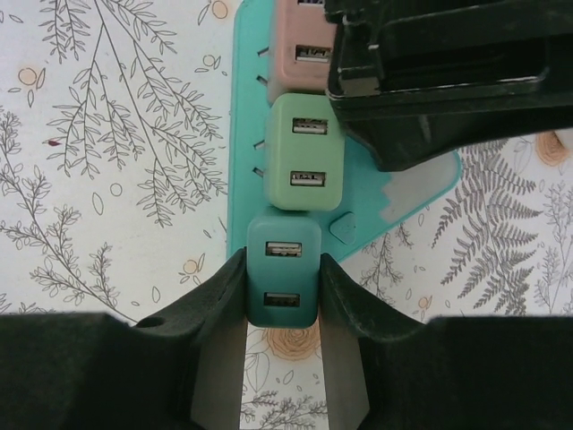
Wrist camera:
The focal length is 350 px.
At what distance from the camera does the pink plug near (300, 54) appear?
Approx. 12.0 cm
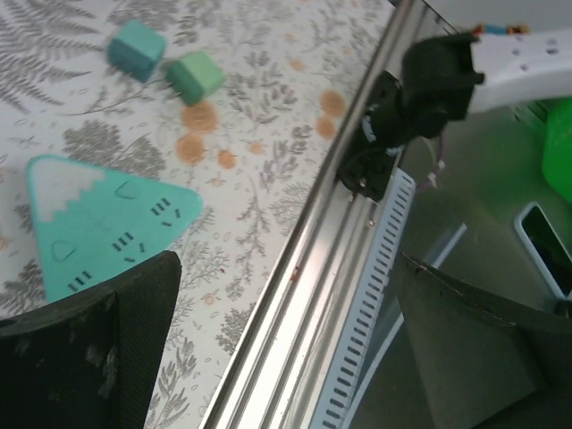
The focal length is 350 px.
At what distance from the camera does the rail near (304, 260) appear?
Approx. 38.6 cm
